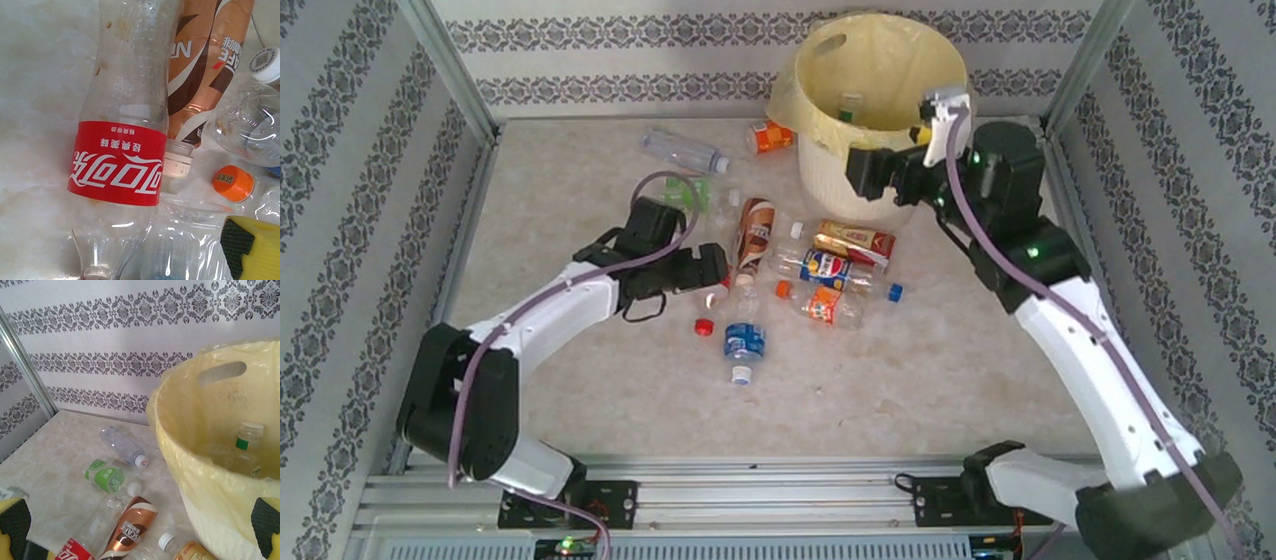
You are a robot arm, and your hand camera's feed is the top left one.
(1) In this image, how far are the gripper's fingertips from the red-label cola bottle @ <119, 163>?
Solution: 4.3 centimeters.
